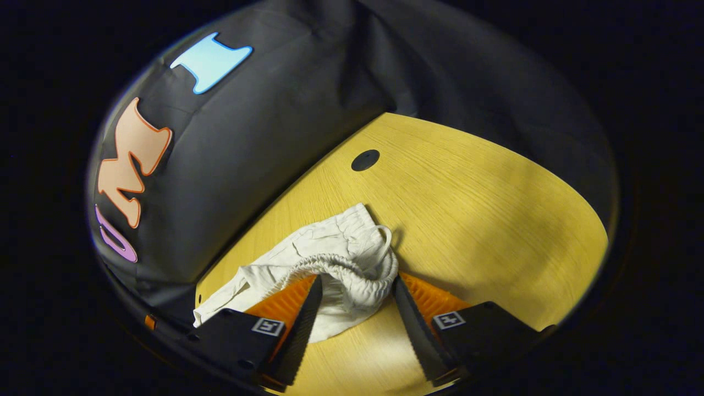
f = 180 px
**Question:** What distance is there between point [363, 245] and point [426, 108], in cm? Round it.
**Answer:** Somewhere around 48 cm.

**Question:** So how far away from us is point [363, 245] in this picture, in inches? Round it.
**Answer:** Roughly 7 in from the viewpoint.

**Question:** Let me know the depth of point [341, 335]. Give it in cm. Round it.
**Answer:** I'd say 13 cm.

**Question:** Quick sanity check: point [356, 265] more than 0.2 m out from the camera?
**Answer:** nope

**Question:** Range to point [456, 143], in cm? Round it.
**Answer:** Somewhere near 21 cm.

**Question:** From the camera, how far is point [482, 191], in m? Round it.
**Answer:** Somewhere near 0.15 m.

